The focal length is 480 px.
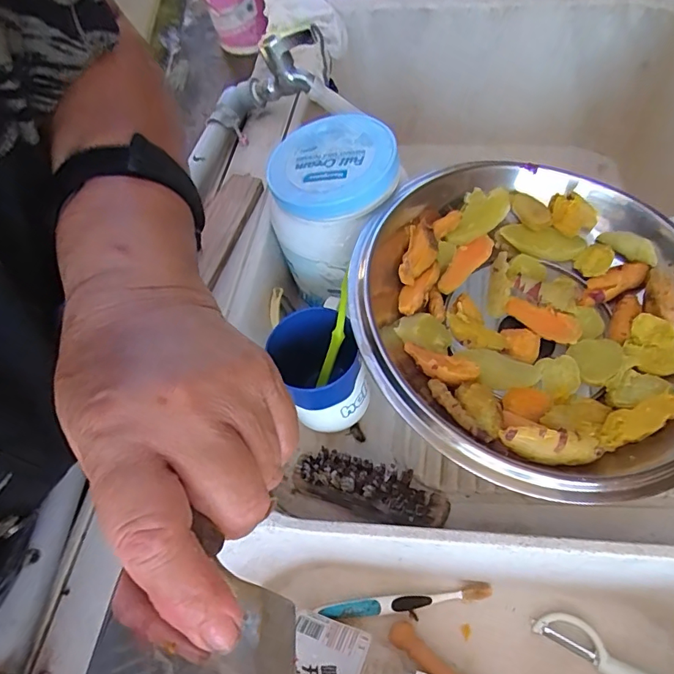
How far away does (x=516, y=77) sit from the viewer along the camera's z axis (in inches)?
29.89

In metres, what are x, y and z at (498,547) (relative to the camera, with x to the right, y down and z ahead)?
(0.124, 0.161, 0.339)

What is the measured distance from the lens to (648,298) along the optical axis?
0.41m

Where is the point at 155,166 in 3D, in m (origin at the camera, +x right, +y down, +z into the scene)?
(-0.087, -0.081, 0.259)

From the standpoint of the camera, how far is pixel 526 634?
437mm

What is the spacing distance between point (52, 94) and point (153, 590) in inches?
9.37

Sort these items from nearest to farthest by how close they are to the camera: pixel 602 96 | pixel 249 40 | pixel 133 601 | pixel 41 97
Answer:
pixel 133 601, pixel 41 97, pixel 602 96, pixel 249 40

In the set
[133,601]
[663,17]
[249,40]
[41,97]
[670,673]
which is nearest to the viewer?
[133,601]

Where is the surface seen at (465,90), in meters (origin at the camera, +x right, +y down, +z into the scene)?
(0.210, -0.387, 0.796)

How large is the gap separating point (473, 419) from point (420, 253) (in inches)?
6.14

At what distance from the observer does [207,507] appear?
0.16 meters

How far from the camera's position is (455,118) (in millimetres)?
831

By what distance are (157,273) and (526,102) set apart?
766 millimetres

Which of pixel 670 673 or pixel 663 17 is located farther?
pixel 663 17

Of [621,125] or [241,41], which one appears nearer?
[621,125]

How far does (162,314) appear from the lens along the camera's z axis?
0.644ft

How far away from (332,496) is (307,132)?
13.87 inches

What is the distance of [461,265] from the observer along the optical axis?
0.43 m

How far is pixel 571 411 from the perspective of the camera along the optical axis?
0.36 m

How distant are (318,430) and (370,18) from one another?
2.001 ft

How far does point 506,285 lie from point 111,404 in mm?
363

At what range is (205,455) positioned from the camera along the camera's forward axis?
15.9 cm

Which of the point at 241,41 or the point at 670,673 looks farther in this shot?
the point at 241,41
